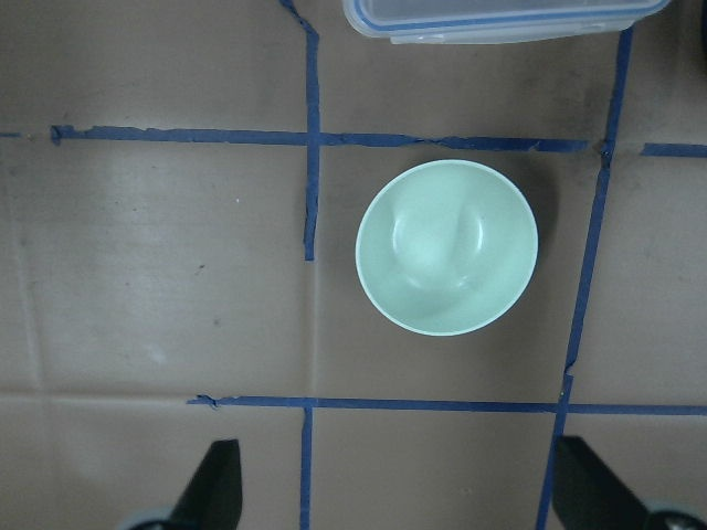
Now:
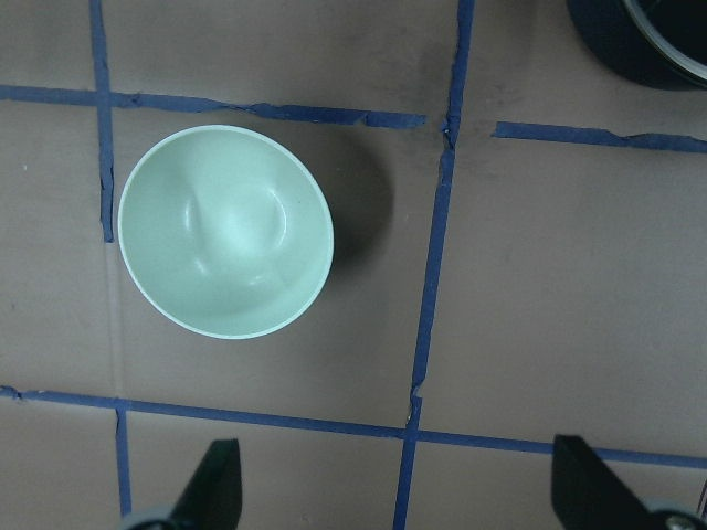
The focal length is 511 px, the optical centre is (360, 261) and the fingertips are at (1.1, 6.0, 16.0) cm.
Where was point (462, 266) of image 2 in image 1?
[612, 263]
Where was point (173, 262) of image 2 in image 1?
[384, 274]
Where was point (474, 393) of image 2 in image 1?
[616, 369]
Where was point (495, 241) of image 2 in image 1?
[640, 241]
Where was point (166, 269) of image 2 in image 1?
[379, 279]
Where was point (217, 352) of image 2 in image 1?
[400, 350]
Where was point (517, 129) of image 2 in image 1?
[660, 149]
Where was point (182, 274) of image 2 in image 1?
[391, 284]
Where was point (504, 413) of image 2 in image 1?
[639, 383]
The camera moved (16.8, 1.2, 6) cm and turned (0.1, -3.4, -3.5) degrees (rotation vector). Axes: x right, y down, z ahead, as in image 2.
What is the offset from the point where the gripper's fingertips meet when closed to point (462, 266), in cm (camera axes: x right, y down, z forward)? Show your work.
In image 1: (612, 263)
Lens distortion: small
Without the rotation = (612, 263) rotated by (-0.1, 3.4, 3.5) degrees = (650, 281)
Parallax in x = 650 - 462 = 188 px
Pixels from centre = 650 - 360 = 290 px
Depth = (focal length * move right - pixels from centre * move ahead) / parallax = (511 * 16.8 - 290 * 6) / 188 = (8584.8 - 1740) / 188 = 6844.8 / 188 = 36.4 cm
Right of the camera = (x - centre x) * depth / focal length = (462 - 360) * 36.4 / 511 = 7.3 cm
Down from the camera = (y - centre y) * depth / focal length = (266 - 261) * 36.4 / 511 = 0.4 cm
From the fingertips = (right, down, depth) - fingertips = (7.3, 0.4, 36.4) - (1.1, 6.0, 16.0) = (6.2, -5.6, 20.4) cm
Between the fingers? no
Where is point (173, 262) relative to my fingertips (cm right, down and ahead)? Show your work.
In image 1: (384, 274)
Lens distortion: small
Without the rotation = (384, 274) rotated by (-0.1, 3.4, 3.5) degrees = (414, 277)
Parallax in x = 414 - 173 = 241 px
Pixels from centre = 414 - 360 = 54 px
Depth = (focal length * move right - pixels from centre * move ahead) / parallax = (511 * 16.8 - 54 * 6) / 241 = (8584.8 - 324) / 241 = 8260.8 / 241 = 34.3 cm
Right of the camera = (x - centre x) * depth / focal length = (173 - 360) * 34.3 / 511 = -12.6 cm
Down from the camera = (y - centre y) * depth / focal length = (262 - 261) * 34.3 / 511 = 0.1 cm
From the fingertips = (right, down, depth) - fingertips = (-12.6, 0.1, 34.3) - (1.1, 6.0, 16.0) = (-13.7, -5.9, 18.3) cm
Between the fingers? no
